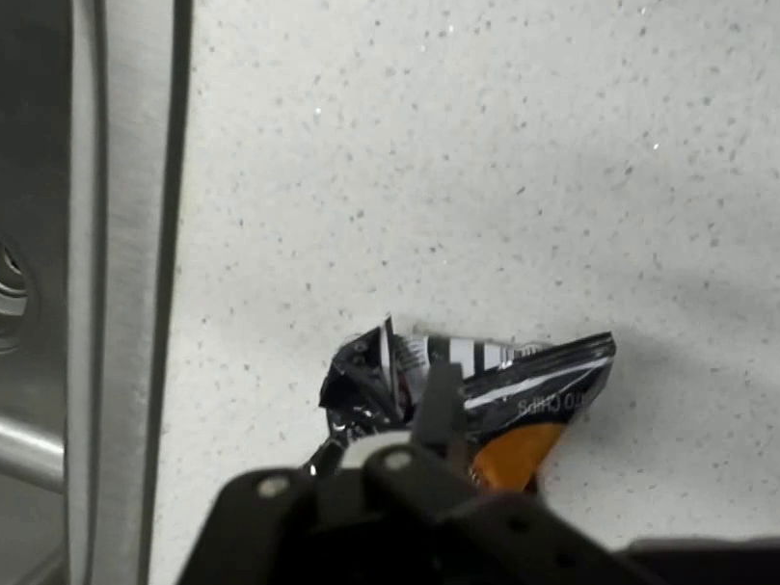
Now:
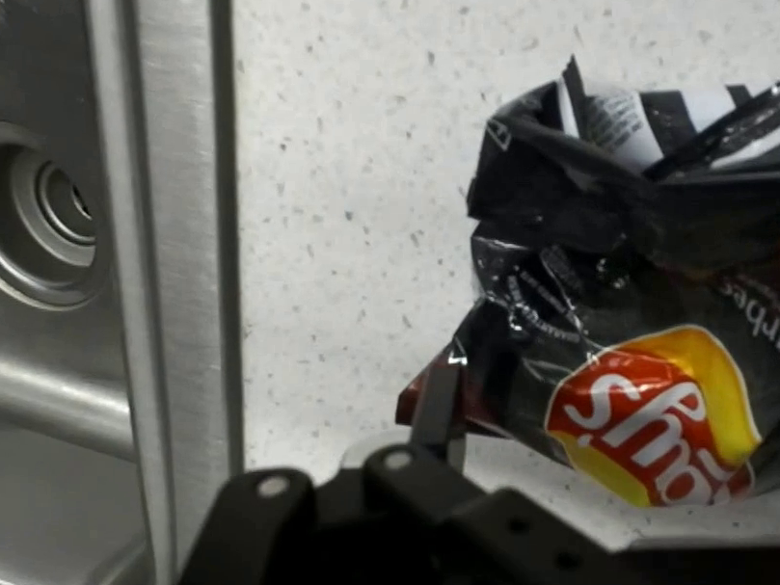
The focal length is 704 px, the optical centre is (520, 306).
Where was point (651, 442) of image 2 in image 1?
hidden
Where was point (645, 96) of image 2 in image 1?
[431, 342]
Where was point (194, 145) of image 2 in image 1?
[140, 312]
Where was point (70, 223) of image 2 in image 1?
[0, 276]
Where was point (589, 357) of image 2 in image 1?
hidden
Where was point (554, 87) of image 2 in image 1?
[378, 331]
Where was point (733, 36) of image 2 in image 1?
[489, 305]
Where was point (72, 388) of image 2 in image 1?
out of view
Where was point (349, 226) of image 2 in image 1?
[246, 374]
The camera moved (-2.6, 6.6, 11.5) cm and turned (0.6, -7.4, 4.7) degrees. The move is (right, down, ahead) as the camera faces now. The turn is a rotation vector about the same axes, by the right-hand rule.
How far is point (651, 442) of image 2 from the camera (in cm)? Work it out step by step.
Same point in image 1: hidden, so can't triangulate
Depth by eye ≈ 17.0 cm
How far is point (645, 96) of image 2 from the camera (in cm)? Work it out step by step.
Same point in image 1: (431, 342)
Lens distortion: small
Corrected for the turn = (431, 342) rotated by (-0.6, 7.4, -4.7) degrees = (526, 353)
Shift in y = 353 − 96 = 257 px
Pixels from centre = 353 − 306 = 47 px
Depth = (focal length × move down − pixels from centre × move ahead) / shift = (704 × 6.6 − 47 × 11.5) / 257 = (4646.4 − 540.5) / 257 = 4105.9 / 257 = 16.0 cm
